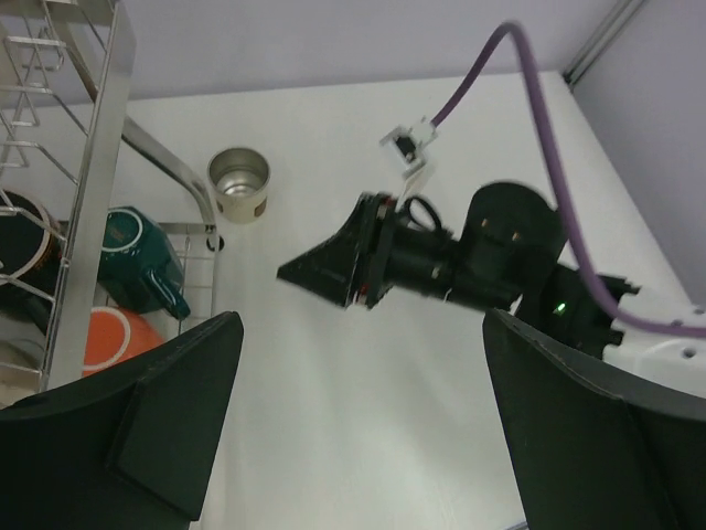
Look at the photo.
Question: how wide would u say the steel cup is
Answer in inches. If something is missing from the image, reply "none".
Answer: The steel cup: about 2.8 in.

